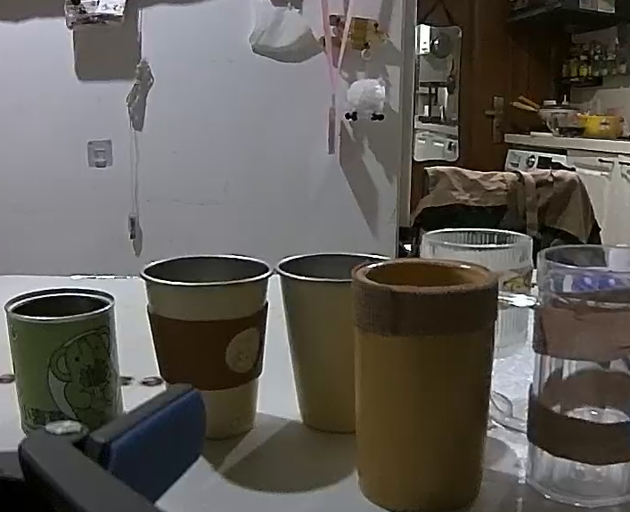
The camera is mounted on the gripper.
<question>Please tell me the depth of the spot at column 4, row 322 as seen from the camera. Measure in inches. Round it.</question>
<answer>24 inches</answer>
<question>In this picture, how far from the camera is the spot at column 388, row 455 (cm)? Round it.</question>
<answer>31 centimeters</answer>
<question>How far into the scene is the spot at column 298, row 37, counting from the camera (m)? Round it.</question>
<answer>1.33 meters</answer>
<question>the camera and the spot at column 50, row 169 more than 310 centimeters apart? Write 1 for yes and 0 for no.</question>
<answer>0</answer>
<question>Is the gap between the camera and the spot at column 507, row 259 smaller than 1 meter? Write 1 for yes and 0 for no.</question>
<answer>1</answer>
